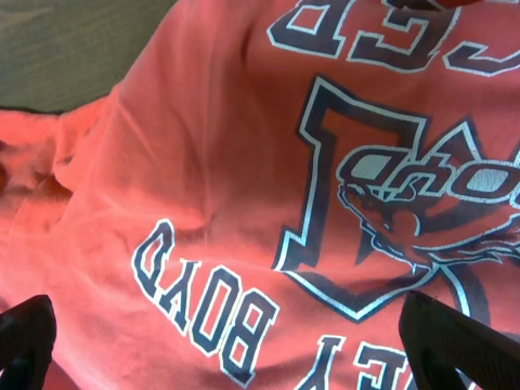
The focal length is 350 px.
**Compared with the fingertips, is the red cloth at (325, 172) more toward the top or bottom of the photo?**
top

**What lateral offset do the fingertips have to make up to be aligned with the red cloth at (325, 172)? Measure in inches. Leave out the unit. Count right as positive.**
2

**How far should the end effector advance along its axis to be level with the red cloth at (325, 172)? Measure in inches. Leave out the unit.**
3

